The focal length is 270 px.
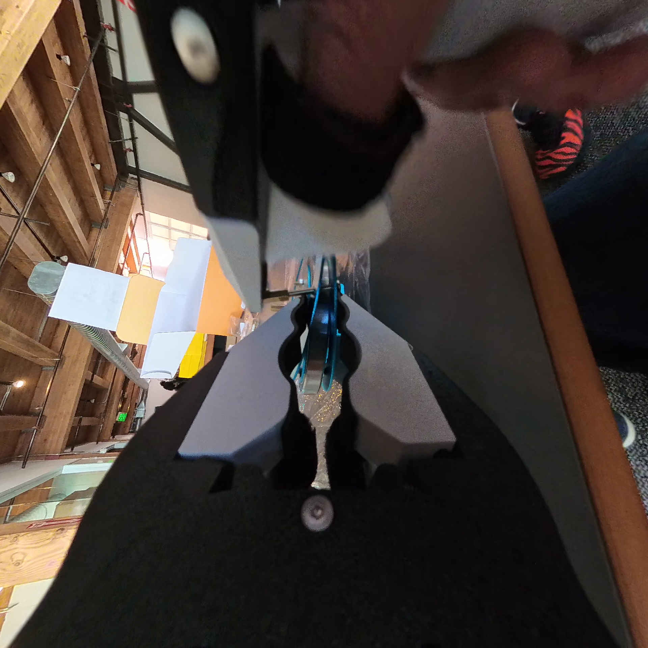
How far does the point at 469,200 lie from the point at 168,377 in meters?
0.897

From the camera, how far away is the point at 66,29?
13.816 feet

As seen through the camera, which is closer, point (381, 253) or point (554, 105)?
point (554, 105)

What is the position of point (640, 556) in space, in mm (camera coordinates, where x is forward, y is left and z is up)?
(72, -84, -62)

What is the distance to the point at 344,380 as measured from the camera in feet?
0.593

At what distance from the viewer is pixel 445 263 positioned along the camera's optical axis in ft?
0.420

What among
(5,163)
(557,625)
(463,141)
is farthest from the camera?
(5,163)

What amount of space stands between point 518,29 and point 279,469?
0.681ft

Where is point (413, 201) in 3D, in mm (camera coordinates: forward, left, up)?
(155, -51, 70)

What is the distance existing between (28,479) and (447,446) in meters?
5.924

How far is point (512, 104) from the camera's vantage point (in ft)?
0.250

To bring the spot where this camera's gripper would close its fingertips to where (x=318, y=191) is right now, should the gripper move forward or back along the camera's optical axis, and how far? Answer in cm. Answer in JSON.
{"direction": "back", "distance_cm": 7.8}

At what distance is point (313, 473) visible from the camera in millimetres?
196

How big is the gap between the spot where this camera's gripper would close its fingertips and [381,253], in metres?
0.052

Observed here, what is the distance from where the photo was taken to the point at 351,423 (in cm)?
7.7

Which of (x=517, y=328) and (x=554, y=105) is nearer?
(x=554, y=105)

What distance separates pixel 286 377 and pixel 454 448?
49mm

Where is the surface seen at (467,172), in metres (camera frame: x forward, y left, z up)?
(0.125, -0.066, 0.070)

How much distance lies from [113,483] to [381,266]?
157 mm

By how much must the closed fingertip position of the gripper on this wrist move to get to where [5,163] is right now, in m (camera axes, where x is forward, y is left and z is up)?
(3.664, 4.466, 2.234)

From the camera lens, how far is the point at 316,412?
0.216 metres

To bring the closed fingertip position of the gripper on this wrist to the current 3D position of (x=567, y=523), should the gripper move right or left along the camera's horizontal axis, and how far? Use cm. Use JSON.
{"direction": "right", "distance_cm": 6.8}

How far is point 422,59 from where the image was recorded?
74 mm

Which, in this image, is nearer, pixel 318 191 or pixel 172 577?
pixel 172 577

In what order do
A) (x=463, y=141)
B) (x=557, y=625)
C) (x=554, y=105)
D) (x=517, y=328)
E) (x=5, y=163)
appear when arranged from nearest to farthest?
(x=557, y=625)
(x=554, y=105)
(x=517, y=328)
(x=463, y=141)
(x=5, y=163)

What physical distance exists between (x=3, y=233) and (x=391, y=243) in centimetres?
556.0

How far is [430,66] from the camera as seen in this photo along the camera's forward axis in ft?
0.244
